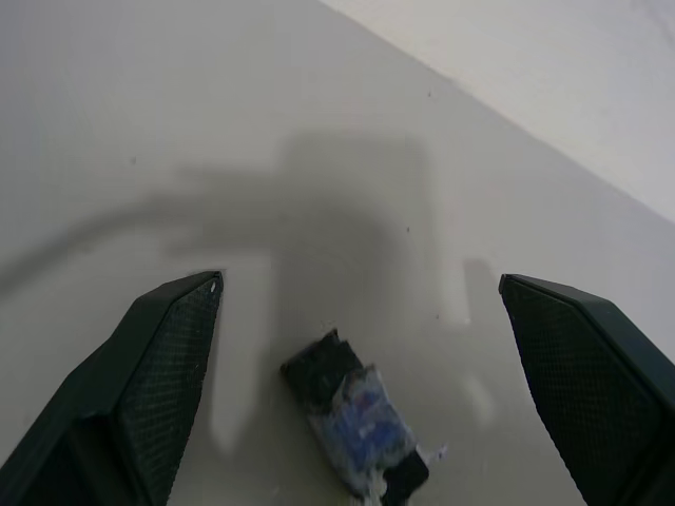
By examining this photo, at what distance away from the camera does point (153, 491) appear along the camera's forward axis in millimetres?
67

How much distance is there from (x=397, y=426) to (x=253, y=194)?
0.070 meters

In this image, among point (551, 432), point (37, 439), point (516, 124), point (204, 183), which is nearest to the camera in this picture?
point (37, 439)

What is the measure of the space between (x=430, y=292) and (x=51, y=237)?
0.326 ft

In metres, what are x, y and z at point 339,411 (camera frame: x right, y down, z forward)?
(0.000, 0.035, 0.092)

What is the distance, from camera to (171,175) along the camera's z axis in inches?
4.24

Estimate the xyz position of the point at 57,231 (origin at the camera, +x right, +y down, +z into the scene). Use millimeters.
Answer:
(-64, -5, 94)

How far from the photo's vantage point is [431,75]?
153 mm

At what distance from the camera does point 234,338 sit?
0.333 ft

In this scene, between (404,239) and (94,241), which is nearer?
(94,241)

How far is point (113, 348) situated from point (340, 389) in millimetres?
48

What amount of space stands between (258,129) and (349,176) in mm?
30

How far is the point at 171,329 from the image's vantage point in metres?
0.073

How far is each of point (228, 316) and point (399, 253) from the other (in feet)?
0.176

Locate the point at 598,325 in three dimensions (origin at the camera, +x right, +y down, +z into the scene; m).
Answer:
(0.045, 0.012, 0.070)

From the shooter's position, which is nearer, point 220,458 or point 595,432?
point 595,432

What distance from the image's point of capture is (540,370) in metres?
0.085

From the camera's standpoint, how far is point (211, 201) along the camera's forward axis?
0.110 metres

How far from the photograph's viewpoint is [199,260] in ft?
0.342

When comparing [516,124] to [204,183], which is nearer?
[204,183]

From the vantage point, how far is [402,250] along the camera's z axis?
0.126 meters

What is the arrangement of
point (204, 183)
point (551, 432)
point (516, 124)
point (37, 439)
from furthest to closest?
point (516, 124) → point (204, 183) → point (551, 432) → point (37, 439)

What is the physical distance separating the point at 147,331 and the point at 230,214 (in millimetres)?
49
